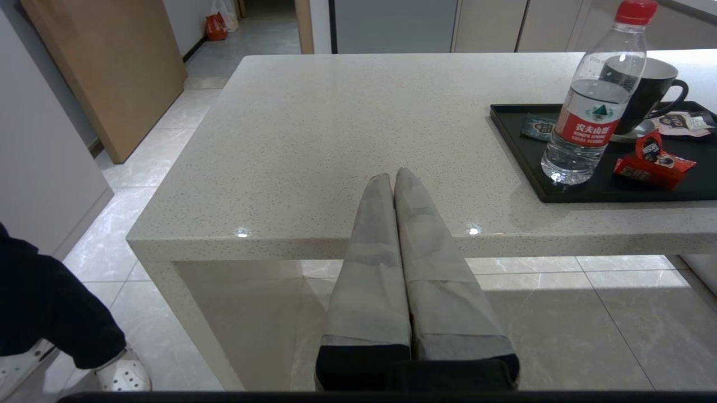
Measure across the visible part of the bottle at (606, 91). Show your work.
Real size ≈ 6.6 cm
Edge pixels: (573, 75), (627, 102)
Apparent size = √((627 − 573)² + (102 − 75)²) = 60 px
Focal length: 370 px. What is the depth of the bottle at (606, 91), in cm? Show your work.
Distance = focal length × real size ÷ apparent size = 370 × 6.6 ÷ 60 = 40.7 cm
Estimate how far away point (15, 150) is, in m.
1.445
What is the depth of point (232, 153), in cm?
56.6
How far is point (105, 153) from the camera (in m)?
2.342
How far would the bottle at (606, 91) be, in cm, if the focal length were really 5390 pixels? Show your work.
Distance = focal length × real size ÷ apparent size = 5390 × 6.6 ÷ 60 = 592.9 cm
